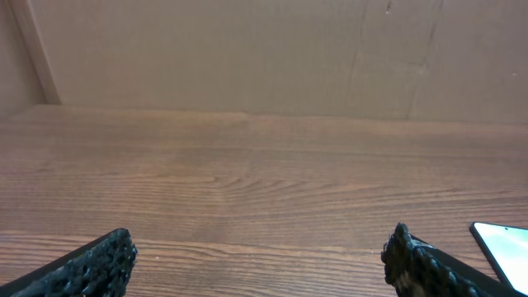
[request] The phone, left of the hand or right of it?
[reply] Right for the phone.
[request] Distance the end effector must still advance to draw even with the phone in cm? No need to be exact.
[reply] It's 16 cm.
